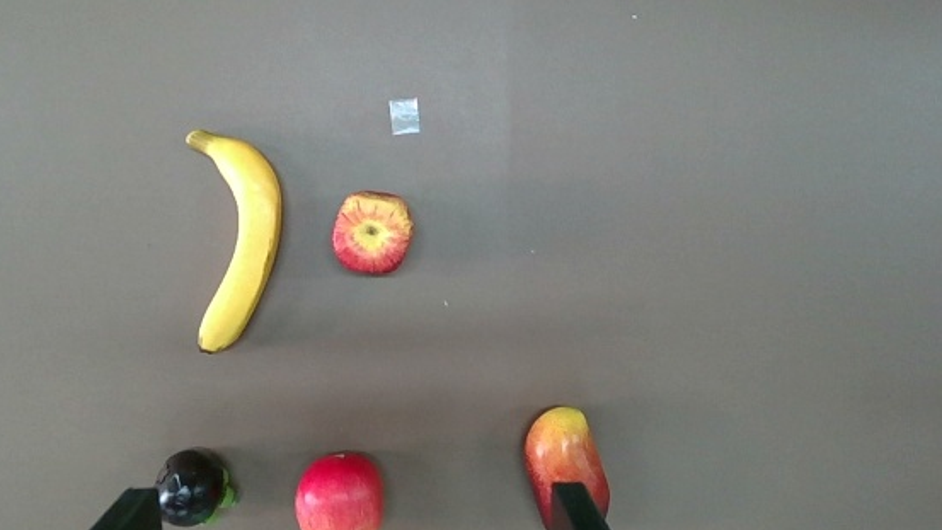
[request] How far should the fingers shift up or down, in the wrist frame, to be in line with the banana at pixel (247, 171)?
A. down 9.4cm
B. up 9.4cm
[reply] B.
[request] how much to nudge the hand left or right for the banana at pixel (247, 171)
A. left 11.9cm
B. right 11.9cm
[reply] A.
[request] How much farther forward along the tool axis is the banana at pixel (247, 171) than the fingertips?
A. 24.2cm
B. 9.0cm
C. 14.8cm
D. 39.7cm
[reply] D.
